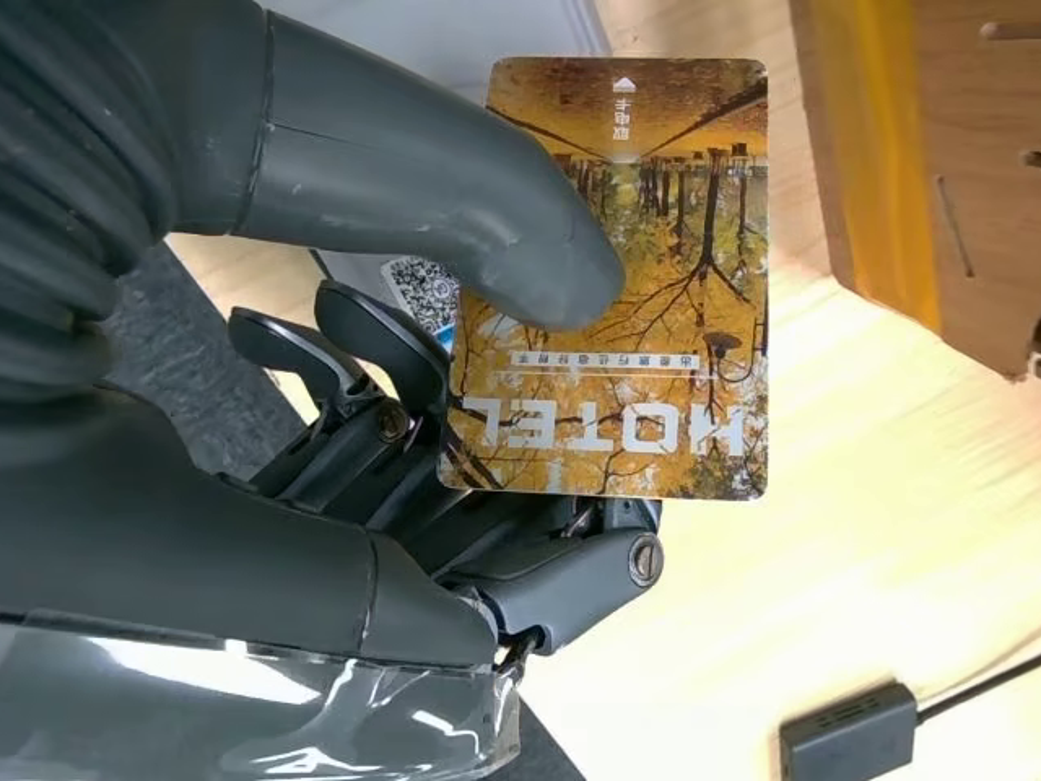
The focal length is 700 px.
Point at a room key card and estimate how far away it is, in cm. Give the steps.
Location: (617, 407)
Edges: (602, 493), (610, 59)
Apparent size = sqrt((610 - 602)**2 + (493 - 59)**2) = 434 px
Actual size ~ 8.0 cm
Depth = focal length * actual size / apparent size = 700 * 8.0 / 434 = 12.9 cm
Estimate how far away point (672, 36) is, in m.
0.223
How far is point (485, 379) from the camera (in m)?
0.125
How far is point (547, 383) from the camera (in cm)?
12.4
